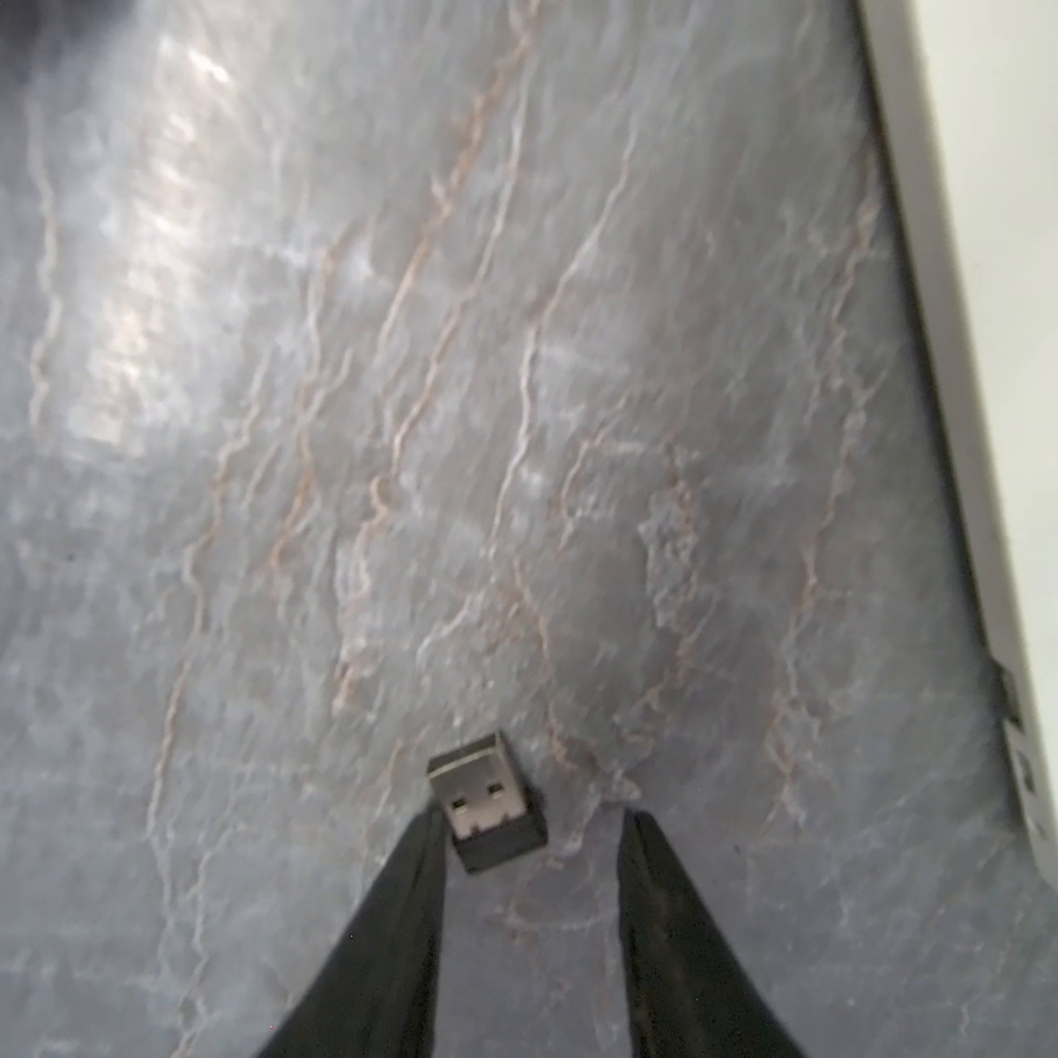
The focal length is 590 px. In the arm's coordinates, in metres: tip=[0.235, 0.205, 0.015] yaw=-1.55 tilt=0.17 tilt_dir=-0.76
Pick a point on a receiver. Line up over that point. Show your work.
Receiver: at (485, 802)
Going straight down, the gripper lands at: (527, 839)
Offset right in the image ≈ -0.007 m
Offset up in the image ≈ 0.008 m
Image right, in the arm's axes = (cos(yaw), sin(yaw)) = (cos(-1.55), sin(-1.55)) = (0.021, -1.000)
Image up, in the arm's axes = (-sin(yaw), cos(yaw)) = (1.000, 0.021)
Move = offset right × image right + offset up × image up = -0.007 × (0.021, -1.000) + 0.008 × (1.000, 0.021) = (0.008, 0.007) m
Target = tip + move = (0.235, 0.205) + (0.008, 0.007) = (0.243, 0.212) m
Distance to move = √(0.008² + 0.007²) = 0.011 m
Lined up already (within 0.02 m)? 0.011 < 0.02, so yes
